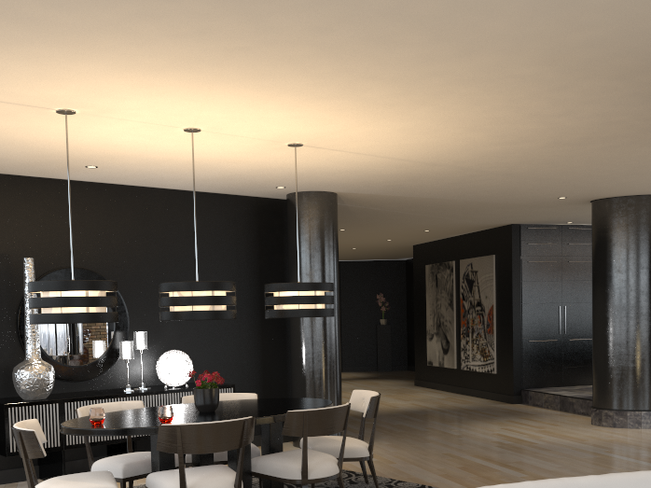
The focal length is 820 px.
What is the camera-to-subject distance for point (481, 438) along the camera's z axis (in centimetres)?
907

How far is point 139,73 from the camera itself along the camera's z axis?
15.0 feet

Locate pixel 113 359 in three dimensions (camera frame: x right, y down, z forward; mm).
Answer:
(-2043, 1109, 7875)

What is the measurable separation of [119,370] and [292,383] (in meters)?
1.90

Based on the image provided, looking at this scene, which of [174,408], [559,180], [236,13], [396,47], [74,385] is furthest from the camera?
[559,180]

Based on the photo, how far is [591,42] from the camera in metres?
4.20

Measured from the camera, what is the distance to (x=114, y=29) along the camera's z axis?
3.89 m

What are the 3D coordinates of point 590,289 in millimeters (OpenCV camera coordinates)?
(4154, 713, 12866)

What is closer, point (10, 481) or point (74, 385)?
point (10, 481)

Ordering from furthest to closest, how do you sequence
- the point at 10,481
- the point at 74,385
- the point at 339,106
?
the point at 74,385
the point at 10,481
the point at 339,106

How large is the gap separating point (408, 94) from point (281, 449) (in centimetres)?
273

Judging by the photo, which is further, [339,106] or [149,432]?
[339,106]

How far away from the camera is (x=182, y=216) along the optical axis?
28.0 feet

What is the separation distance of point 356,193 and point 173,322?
2.42m

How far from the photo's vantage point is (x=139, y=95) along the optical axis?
500 centimetres

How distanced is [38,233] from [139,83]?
3.33 m

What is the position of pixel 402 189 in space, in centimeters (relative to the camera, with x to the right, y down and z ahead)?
(82, -56, 891)

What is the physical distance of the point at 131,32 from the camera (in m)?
3.93

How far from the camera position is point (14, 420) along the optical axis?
667 cm

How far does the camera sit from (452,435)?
30.6 ft

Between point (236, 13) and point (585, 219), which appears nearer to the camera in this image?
point (236, 13)

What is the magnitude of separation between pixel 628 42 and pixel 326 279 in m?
5.01

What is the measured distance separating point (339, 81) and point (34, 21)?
1.68 meters
